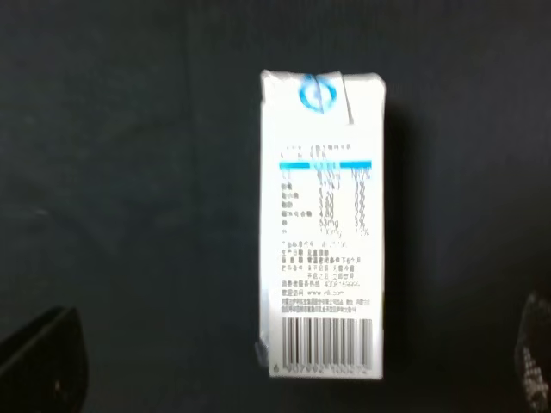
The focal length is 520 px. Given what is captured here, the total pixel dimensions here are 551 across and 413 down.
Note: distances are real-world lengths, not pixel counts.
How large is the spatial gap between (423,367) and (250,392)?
8.7 centimetres

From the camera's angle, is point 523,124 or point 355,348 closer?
point 355,348

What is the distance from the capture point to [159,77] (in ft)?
0.801

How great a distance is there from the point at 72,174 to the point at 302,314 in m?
0.134

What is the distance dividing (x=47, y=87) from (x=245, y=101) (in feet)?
0.303

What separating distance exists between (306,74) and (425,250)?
4.00 inches

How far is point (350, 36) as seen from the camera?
9.44 inches

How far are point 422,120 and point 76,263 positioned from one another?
18.0 cm

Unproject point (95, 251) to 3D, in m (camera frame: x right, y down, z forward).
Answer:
(-0.090, 0.021, 0.257)

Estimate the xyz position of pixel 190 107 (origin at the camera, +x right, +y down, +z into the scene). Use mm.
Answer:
(-42, -48, 246)

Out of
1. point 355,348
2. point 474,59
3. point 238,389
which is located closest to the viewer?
point 355,348

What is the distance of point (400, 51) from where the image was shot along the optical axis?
9.46 inches

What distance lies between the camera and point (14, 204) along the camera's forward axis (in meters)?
0.255

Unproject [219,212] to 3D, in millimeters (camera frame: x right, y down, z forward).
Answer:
(-30, 2, 253)

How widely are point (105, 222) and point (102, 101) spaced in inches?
2.26

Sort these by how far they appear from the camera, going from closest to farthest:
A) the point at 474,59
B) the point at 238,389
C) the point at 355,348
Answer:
the point at 355,348, the point at 474,59, the point at 238,389

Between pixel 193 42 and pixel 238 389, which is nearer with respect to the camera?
pixel 193 42

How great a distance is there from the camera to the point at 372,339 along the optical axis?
19.6 centimetres

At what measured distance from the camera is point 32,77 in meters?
0.245

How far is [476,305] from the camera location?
10.07 inches

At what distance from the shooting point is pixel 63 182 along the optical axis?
0.829ft

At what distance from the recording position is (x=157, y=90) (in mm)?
245
